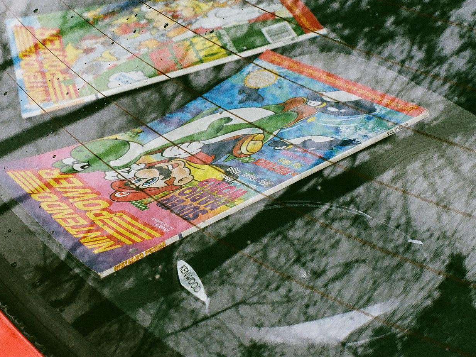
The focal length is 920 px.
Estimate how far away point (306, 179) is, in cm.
54.7
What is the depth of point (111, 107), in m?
0.60
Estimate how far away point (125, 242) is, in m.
0.56
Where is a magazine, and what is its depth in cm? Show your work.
Position in the image: (199, 159)
Edge pixels: (32, 218), (412, 104)
Size in pixels = sqrt((412 - 32)**2 + (218 - 104)**2) = 397 px
Real size ~ 24.5 cm
Depth = focal length * real size / size in pixels = 920 * 24.5 / 397 = 56.8 cm
